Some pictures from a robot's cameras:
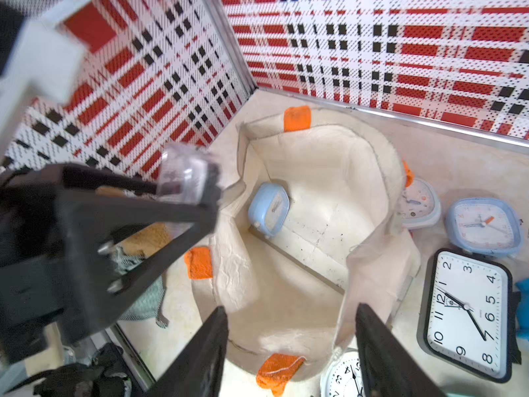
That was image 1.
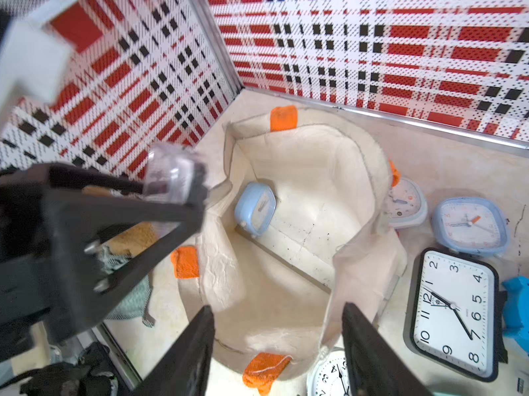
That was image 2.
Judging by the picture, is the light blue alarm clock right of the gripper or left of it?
right
